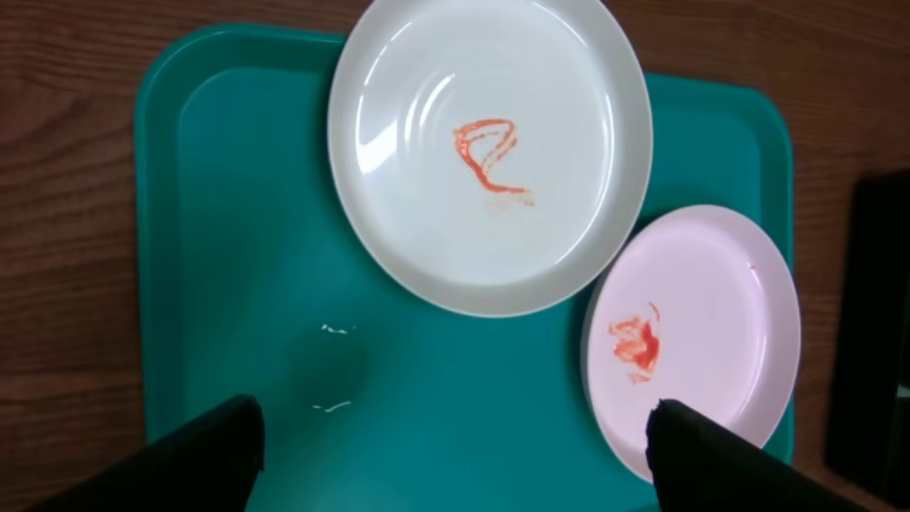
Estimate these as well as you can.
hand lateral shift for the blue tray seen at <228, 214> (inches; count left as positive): +4
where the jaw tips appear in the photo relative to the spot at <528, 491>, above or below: above
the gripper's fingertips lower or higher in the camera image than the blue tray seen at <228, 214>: lower
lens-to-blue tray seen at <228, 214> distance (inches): 9
